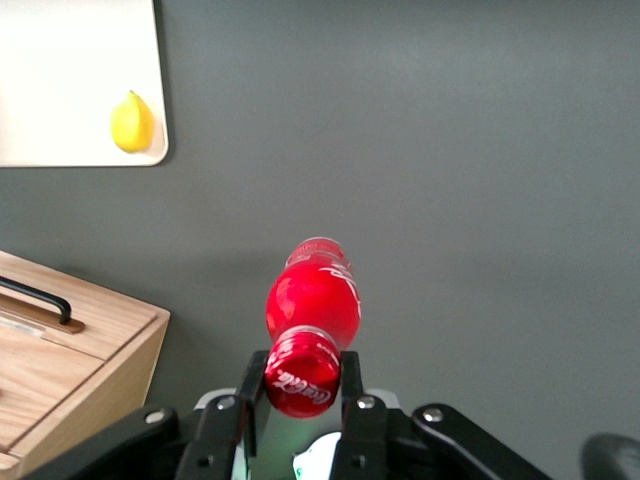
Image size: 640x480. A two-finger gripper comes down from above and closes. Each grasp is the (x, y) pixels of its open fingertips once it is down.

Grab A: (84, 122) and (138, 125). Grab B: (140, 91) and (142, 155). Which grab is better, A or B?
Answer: B

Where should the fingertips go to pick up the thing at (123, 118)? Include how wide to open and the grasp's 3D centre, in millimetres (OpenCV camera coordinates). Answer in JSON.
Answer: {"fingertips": [[132, 154], [139, 91]], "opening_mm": 90, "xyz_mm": [-272, -169, 553]}

